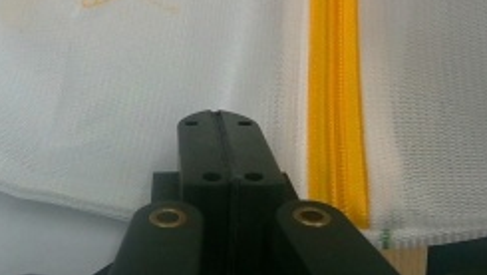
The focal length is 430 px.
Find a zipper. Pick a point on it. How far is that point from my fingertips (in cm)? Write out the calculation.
Where the fingertips would meet: at (206, 144), depth ≈ 10.8 cm
Zipper: at (334, 74), depth ≈ 10.5 cm
Forward = object depth − fingertip depth = 10.5 − 10.8 = -0.3 cm
Right of the fingertips ≈ 3.1 cm
Down from the fingertips ≈ -1.7 cm
Total distance = √(forward² + right² + down²) = √((-0.3)² + 3.1² + (-1.7)²) = 3.5 cm
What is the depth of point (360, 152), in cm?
9.6
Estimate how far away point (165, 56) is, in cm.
11.9
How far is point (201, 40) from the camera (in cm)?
12.3
